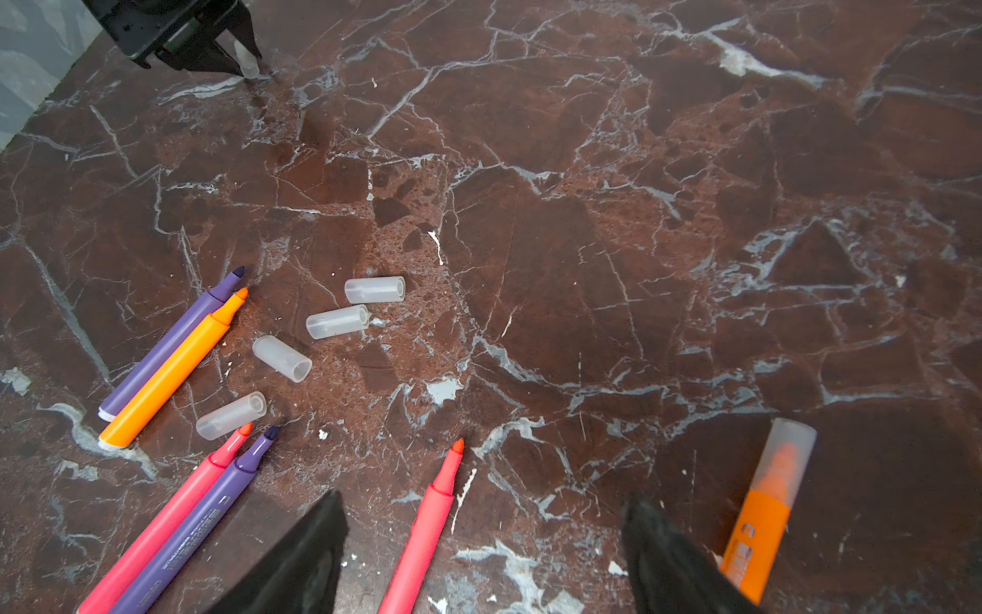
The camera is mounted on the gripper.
Operator: Which way, left or right in the camera's view, would the orange pen seen at 765,521 move if kicked on the side turned toward the pink-red pen seen at 425,531?
Robot: right
Operator: Seen from the camera, in which direction would pushing the orange pen seen at 765,521 sideways first bring it nearer to the pink-red pen seen at 425,531: right or left?
Robot: left
